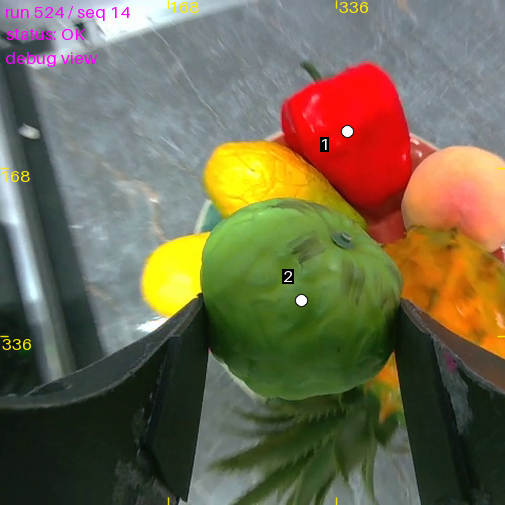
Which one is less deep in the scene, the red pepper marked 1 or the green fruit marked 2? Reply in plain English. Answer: The green fruit, it seems.
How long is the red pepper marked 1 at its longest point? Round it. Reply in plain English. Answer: I make the red pepper marked 1 about 4 inches.
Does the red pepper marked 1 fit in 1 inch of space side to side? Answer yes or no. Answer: No.
